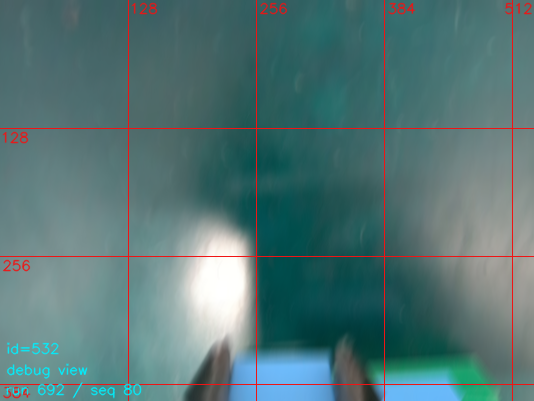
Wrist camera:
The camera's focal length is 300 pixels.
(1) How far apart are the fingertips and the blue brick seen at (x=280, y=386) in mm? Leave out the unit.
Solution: 7
